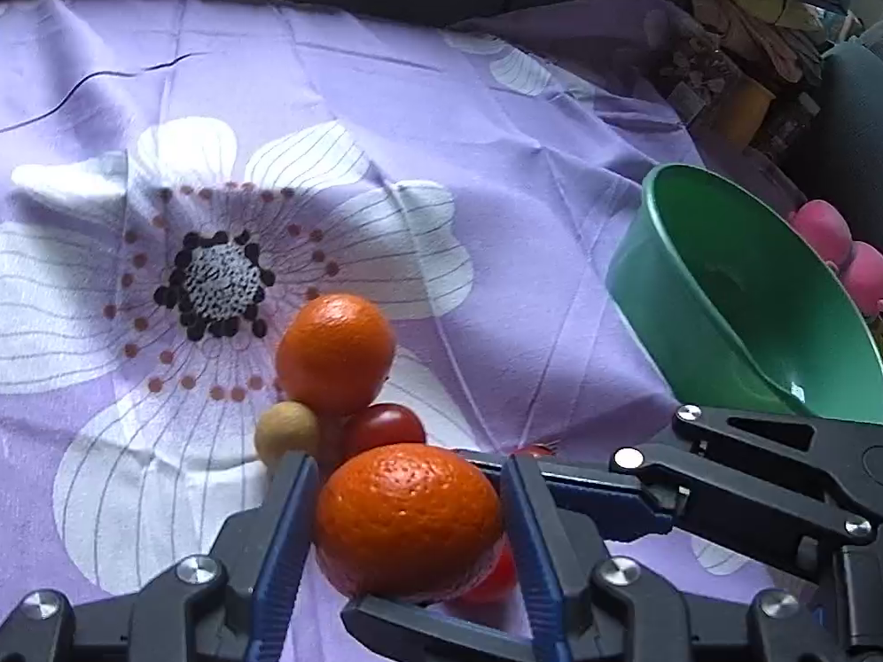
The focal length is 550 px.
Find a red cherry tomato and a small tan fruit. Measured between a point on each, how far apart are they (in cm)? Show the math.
Red cherry tomato: at (385, 428), depth ≈ 18.5 cm
Small tan fruit: at (287, 431), depth ≈ 17.5 cm
Difference in the image plane ≈ 3.2 cm
Depth difference = 18.5 - 17.5 = 1.0 cm
Distance = sqrt(difference in the image plane^2 + depth difference^2) = sqrt(3.2^2 + 1.0^2) = 3.4 cm
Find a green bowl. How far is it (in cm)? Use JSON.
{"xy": [753, 302], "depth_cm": 34.5}
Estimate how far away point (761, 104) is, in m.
0.649
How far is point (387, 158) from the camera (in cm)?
28.5
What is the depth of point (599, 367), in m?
0.230
